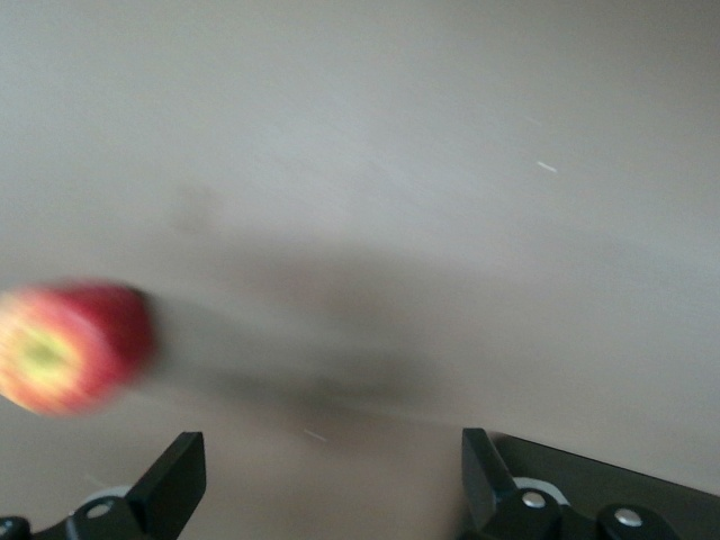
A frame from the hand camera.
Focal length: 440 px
<question>Is the surface at <62, 98> at a shallower depth than the surface at <51, 333>? Reply YES or NO.</question>
<answer>NO</answer>
<question>Which one's further back, the surface at <550, 25> or the surface at <537, 523>?</question>
<answer>the surface at <550, 25></answer>
<question>What's the range from the camera to the surface at <686, 390>?</question>
<answer>about 28.0 cm</answer>
